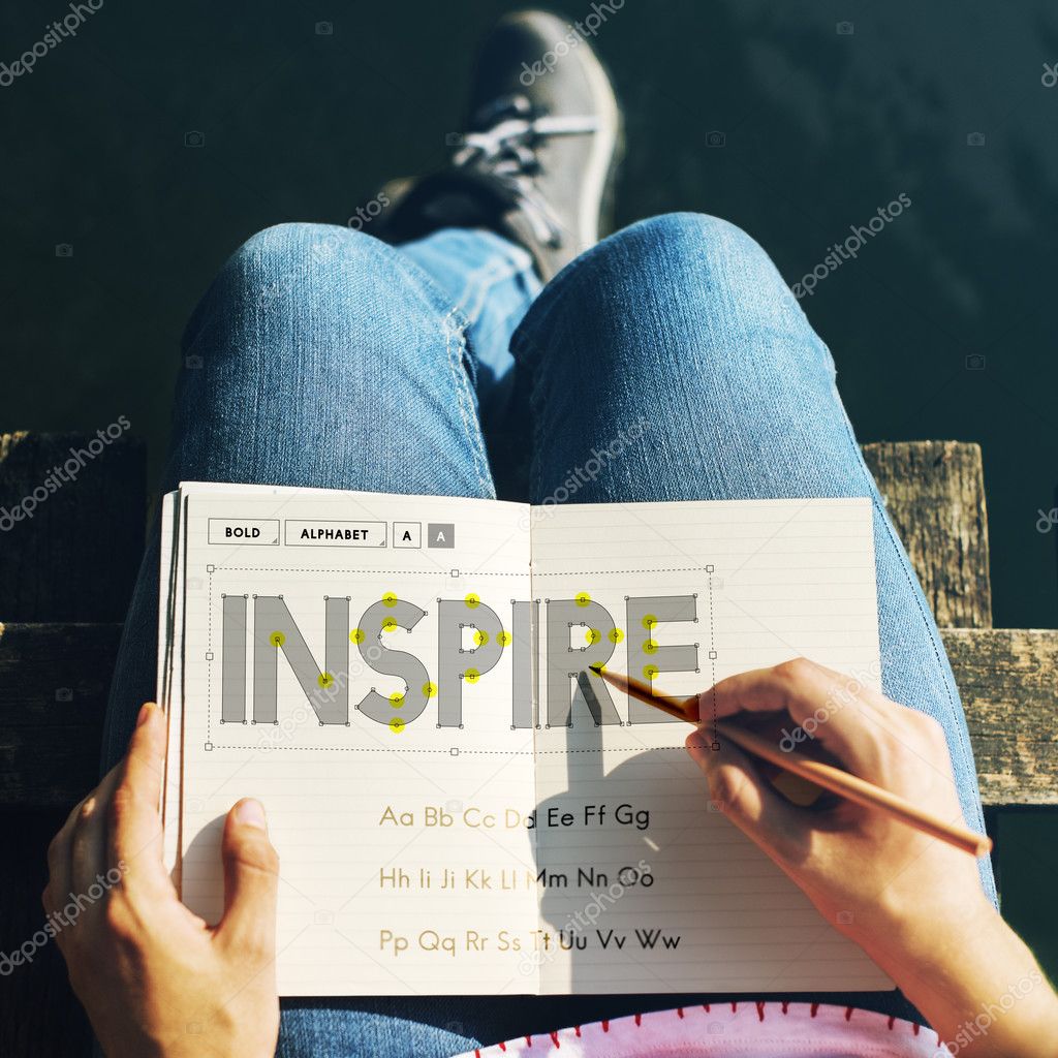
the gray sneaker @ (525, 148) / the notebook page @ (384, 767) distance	0.52 m
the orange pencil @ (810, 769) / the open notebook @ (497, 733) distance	0.13 m
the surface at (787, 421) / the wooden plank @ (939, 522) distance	0.15 m
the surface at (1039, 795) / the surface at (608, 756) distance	0.23 m
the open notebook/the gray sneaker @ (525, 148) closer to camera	The open notebook
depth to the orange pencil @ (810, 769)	0.61 m
